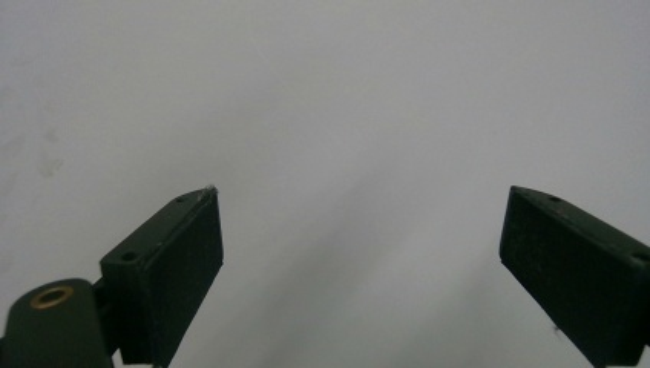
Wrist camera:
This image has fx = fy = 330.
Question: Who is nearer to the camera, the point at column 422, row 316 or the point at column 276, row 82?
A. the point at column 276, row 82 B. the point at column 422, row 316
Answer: B.

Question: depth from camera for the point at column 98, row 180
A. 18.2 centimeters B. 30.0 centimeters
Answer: A.

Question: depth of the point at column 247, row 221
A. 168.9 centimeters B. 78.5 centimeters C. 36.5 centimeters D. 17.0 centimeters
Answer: D.

